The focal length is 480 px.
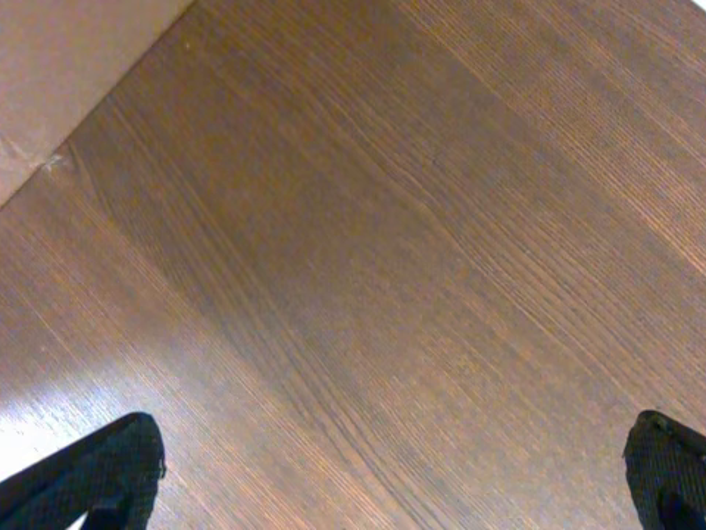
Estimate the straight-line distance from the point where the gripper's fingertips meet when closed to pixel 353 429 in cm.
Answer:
27.6

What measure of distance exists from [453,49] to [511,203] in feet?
0.429

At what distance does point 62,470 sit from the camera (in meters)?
0.074

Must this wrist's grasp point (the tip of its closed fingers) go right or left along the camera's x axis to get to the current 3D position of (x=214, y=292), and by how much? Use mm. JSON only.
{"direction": "left", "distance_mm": 116}

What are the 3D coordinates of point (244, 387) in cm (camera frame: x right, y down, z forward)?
(-8.2, 9.4, 37.5)

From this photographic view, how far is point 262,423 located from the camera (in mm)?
370

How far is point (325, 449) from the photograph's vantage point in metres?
0.359

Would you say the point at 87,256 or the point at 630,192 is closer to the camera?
the point at 630,192

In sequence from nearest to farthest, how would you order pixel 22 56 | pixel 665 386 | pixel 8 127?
pixel 665 386 < pixel 22 56 < pixel 8 127

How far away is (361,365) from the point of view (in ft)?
1.178

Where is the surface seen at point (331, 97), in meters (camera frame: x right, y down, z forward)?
(-0.016, -0.133, 0.383)

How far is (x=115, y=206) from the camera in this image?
0.411m

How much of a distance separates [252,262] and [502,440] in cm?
23.1

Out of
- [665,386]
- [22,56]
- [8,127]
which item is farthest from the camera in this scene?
[8,127]

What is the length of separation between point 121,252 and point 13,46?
15.6 centimetres

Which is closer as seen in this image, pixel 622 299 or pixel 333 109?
pixel 622 299

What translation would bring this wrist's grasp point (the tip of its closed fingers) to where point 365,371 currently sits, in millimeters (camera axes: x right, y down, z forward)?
(1, 46, 263)

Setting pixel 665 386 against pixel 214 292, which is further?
pixel 214 292

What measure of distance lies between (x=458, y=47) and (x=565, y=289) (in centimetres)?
20.4

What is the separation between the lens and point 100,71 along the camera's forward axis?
1.326 ft

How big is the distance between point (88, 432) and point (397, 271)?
27.5 centimetres

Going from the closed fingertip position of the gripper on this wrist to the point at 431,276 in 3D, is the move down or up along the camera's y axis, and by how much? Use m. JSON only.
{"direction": "up", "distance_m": 0.026}

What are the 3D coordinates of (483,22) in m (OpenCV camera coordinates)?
(0.102, -0.190, 0.365)

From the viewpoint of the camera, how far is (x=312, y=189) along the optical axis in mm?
379

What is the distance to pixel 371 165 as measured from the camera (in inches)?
14.64

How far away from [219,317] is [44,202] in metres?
0.183

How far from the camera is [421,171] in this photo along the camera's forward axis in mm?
364
